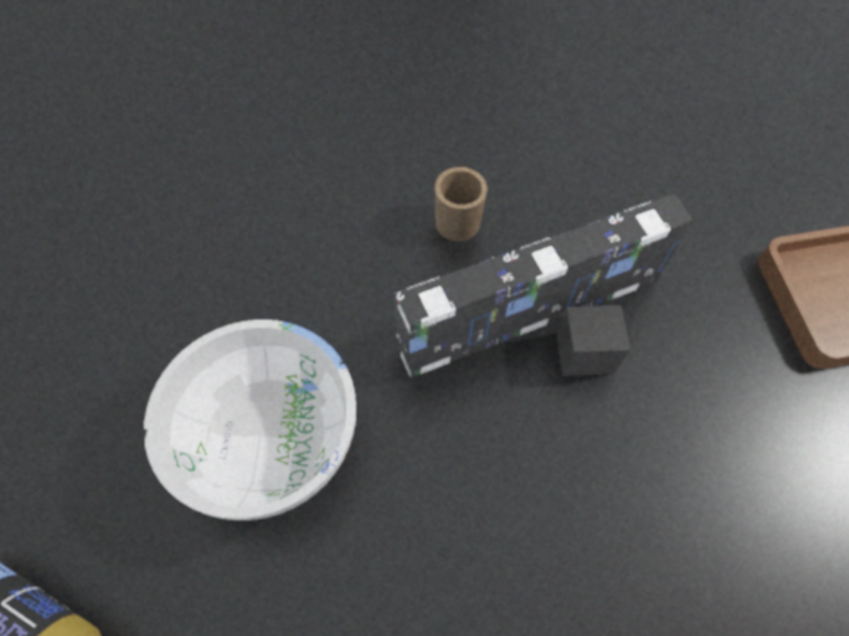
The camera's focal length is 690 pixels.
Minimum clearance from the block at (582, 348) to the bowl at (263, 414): 12.5 centimetres
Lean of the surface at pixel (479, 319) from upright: 0 deg
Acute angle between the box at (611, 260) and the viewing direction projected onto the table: 66 deg
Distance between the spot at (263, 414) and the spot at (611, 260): 21.8 centimetres
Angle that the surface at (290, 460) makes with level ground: 0 deg
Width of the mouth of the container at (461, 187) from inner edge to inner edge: 2.7 centimetres
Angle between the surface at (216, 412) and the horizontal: 46 deg
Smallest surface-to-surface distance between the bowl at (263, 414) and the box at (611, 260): 3.6 centimetres
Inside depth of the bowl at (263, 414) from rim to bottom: 4.3 centimetres
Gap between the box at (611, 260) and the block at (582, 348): 0.8 centimetres
